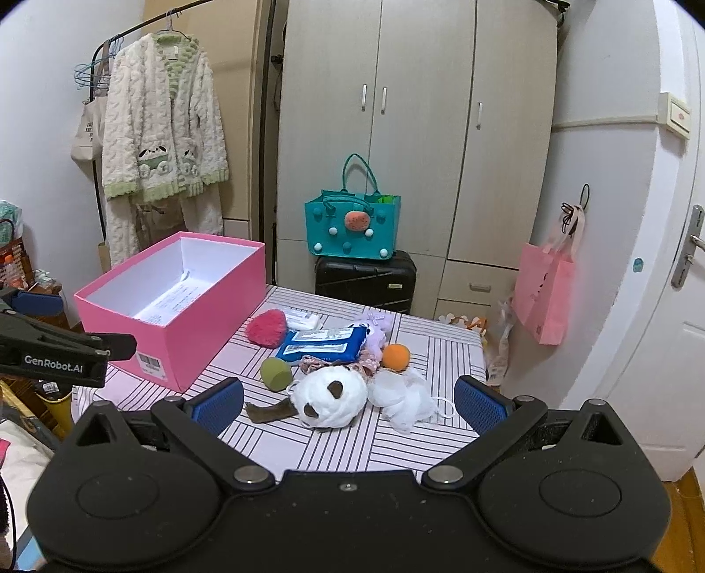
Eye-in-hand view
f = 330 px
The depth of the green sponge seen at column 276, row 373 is 39.6 centimeters.
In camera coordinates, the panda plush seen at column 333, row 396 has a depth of 33.1 centimeters.
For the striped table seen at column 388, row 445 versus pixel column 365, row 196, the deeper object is pixel column 365, row 196.
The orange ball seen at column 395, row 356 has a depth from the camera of 44.8 centimeters.
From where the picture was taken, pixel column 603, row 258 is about 65.3 centimeters away.
